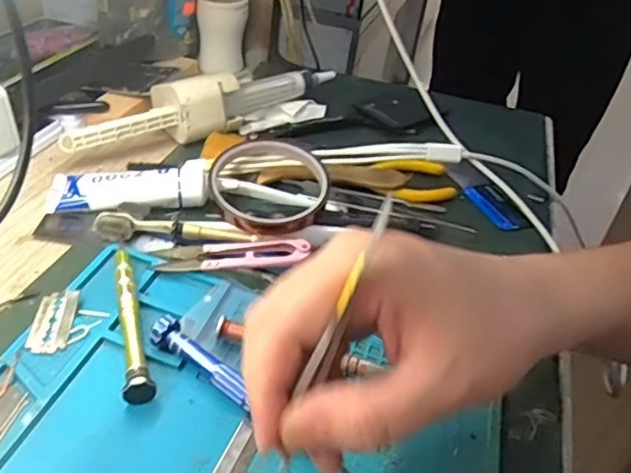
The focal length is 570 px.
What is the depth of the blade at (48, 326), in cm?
32.3
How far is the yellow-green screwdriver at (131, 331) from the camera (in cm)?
32.3
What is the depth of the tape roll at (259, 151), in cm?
41.1
